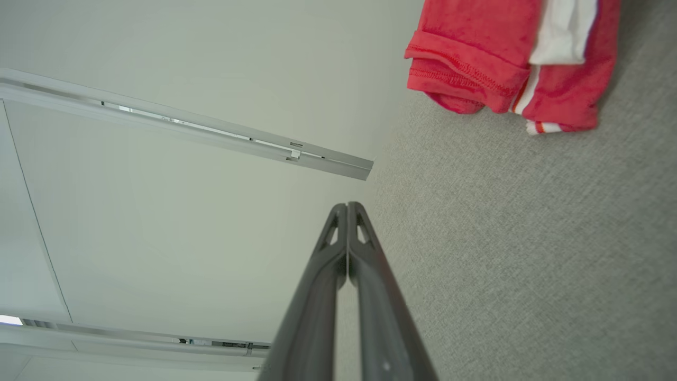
[request] The surface at 285,295 nearer to the lens than the jersey at 476,52? Return JSON.
[reply] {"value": false}
[request] The surface at 428,101 nearer to the lens than the surface at 477,302? Return JSON.
[reply] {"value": false}
[request] The surface at 459,91 nearer to the lens than the surface at 313,268? Return JSON.
[reply] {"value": false}
[request] The surface at 92,130 nearer to the lens than the surface at 615,361? Return JSON.
[reply] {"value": false}
